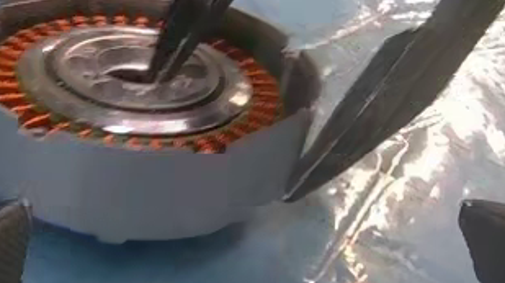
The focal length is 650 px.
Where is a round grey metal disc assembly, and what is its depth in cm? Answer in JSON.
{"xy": [82, 74], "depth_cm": 15.3}
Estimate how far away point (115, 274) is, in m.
0.14
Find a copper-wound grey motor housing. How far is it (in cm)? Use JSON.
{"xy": [107, 192], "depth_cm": 12.8}
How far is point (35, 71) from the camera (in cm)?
15.3
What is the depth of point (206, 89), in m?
0.16
